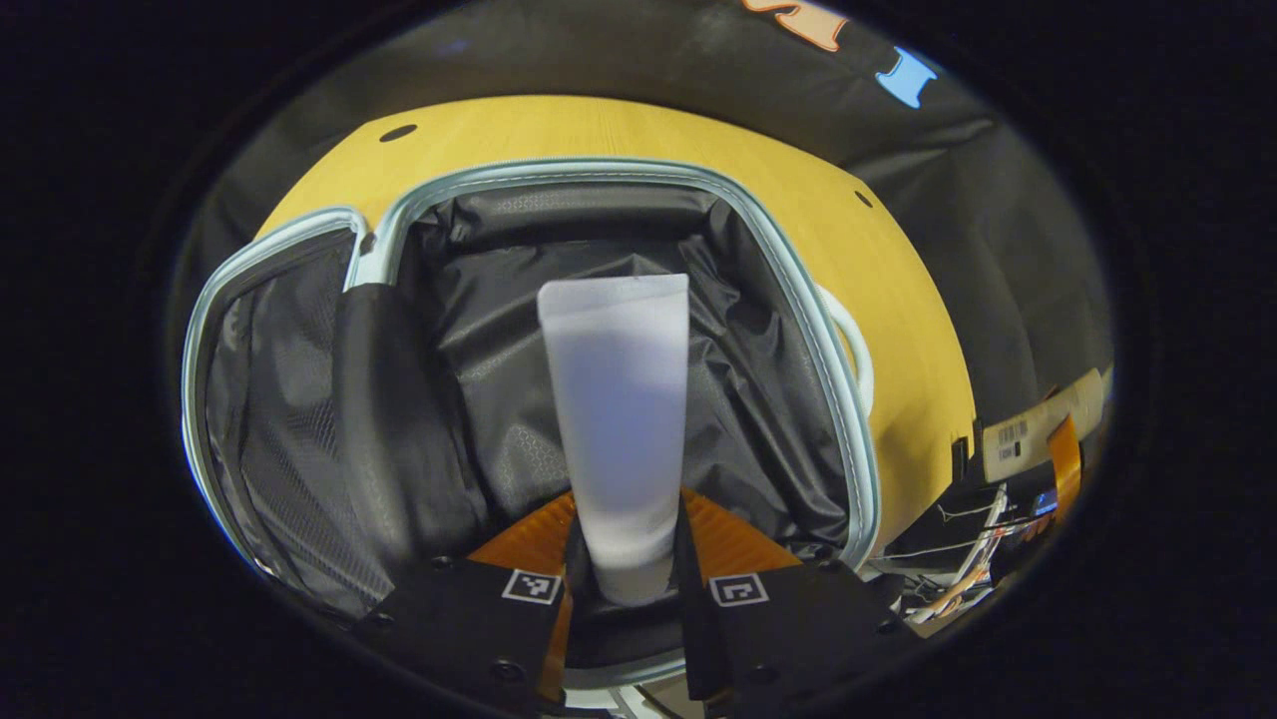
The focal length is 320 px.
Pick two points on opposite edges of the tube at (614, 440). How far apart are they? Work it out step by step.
Physical size: about 3.7 cm
Endpoints: (562, 442), (683, 439)
Size in pixels = sqrt((683 - 562)^2 + (442 - 439)^2) = 121 px
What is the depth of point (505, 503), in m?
0.136
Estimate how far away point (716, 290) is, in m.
0.215
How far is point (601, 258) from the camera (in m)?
0.200
